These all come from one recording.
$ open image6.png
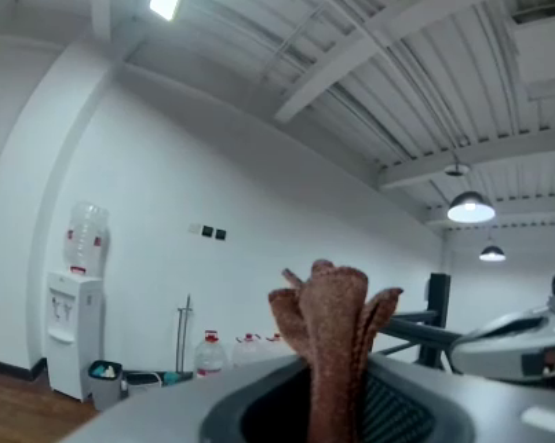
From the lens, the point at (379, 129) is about 2.1 meters away.
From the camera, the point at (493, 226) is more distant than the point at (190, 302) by 1.5 meters.
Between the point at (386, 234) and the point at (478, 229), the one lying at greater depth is the point at (478, 229).
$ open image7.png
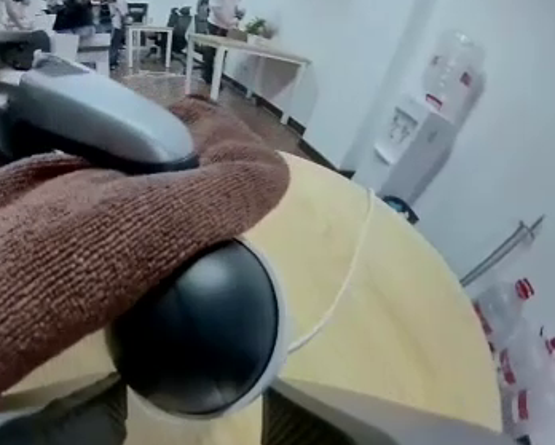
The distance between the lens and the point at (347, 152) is 1.9 meters.
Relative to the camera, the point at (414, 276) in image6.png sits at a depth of 3.2 meters.
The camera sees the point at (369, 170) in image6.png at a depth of 2.8 meters.
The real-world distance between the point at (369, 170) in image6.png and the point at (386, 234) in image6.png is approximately 1.0 meters.
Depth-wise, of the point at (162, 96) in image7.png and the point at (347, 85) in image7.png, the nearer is the point at (347, 85) in image7.png.
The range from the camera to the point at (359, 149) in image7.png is 1.9 meters.
